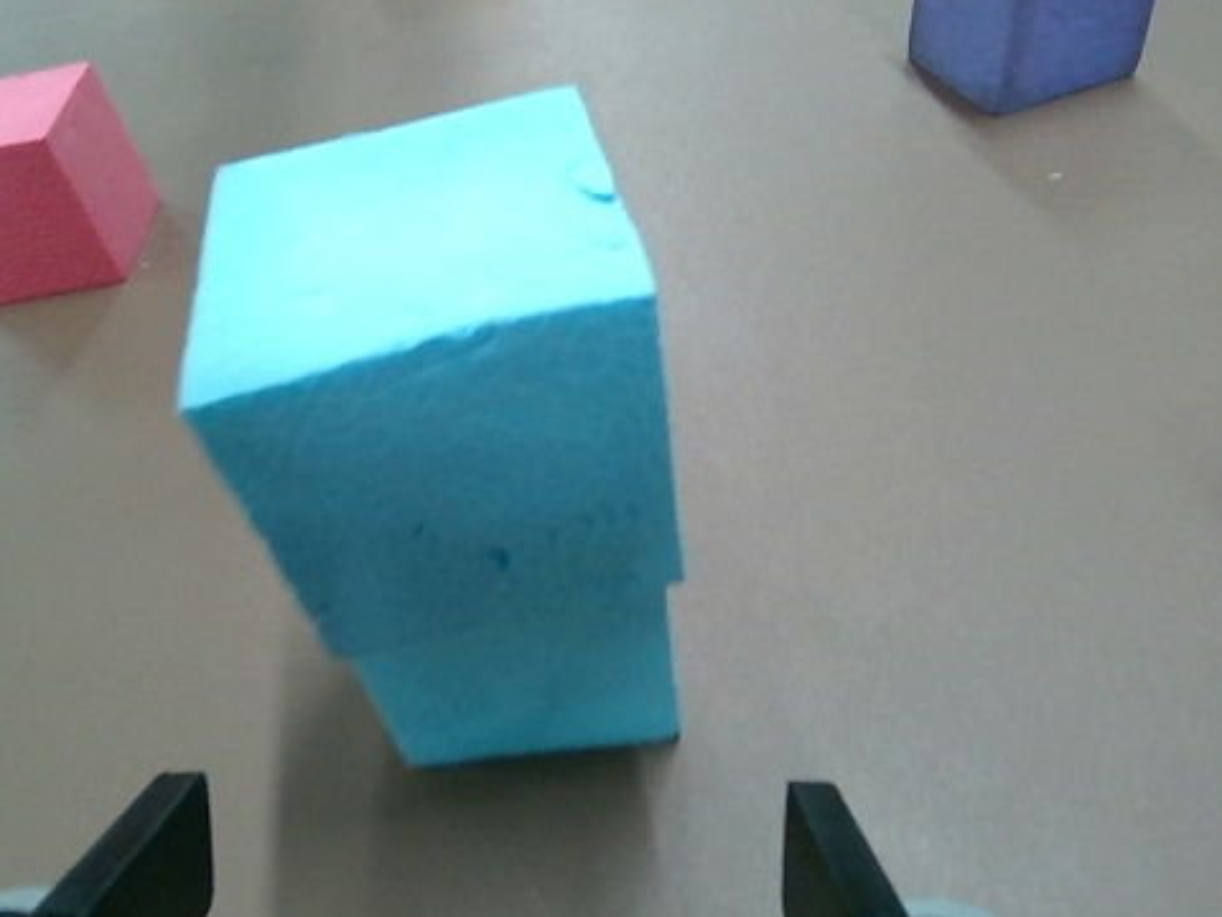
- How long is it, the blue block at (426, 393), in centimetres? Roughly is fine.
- A ruler laid along the blue block at (426, 393) would read about 11 cm.
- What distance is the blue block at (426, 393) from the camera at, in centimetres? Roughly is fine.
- The blue block at (426, 393) lies at roughly 13 cm from the camera.
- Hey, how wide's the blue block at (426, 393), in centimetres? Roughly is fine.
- The physical width of the blue block at (426, 393) comes out to 6 cm.
